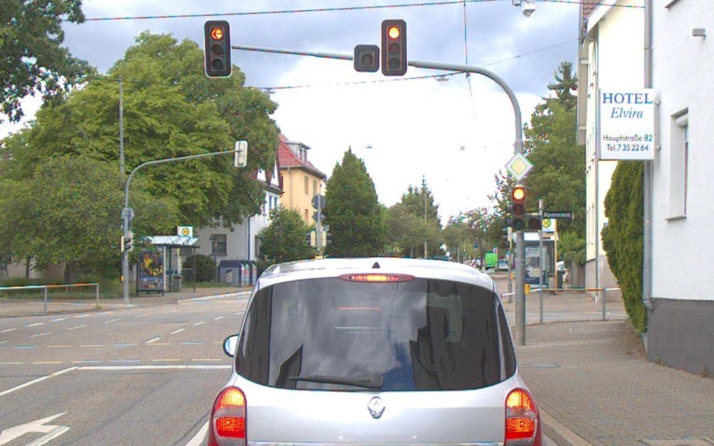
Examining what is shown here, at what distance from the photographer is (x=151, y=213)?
50936 mm

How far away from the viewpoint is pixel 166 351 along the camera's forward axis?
67.8ft

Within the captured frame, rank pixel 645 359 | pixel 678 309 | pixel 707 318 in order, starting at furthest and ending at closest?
pixel 645 359, pixel 678 309, pixel 707 318

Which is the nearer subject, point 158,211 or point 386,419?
point 386,419

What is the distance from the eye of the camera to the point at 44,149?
209 ft

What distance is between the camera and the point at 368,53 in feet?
70.2

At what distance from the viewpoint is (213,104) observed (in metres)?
64.2

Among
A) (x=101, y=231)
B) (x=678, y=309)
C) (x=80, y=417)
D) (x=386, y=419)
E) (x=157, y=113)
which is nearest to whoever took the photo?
(x=386, y=419)

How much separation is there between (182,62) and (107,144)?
9545 millimetres

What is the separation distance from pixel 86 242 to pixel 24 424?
39350 millimetres

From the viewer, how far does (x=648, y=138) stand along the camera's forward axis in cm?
1604

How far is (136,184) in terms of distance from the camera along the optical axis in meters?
52.9

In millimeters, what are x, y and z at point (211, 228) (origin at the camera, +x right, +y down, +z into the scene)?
(-10458, 339, 79165)

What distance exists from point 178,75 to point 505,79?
5009 cm

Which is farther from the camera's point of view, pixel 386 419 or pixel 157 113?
pixel 157 113

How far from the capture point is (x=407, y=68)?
840 inches

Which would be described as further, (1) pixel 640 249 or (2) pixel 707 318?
(1) pixel 640 249

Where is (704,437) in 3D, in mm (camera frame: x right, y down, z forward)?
(2936, 1730, 9099)

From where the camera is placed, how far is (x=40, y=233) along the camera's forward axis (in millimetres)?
49727

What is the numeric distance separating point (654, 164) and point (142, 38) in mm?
60817

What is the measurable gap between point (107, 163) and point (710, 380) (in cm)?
5244

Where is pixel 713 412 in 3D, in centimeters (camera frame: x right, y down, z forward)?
(351, 178, 1060)

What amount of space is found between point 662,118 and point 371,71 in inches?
274
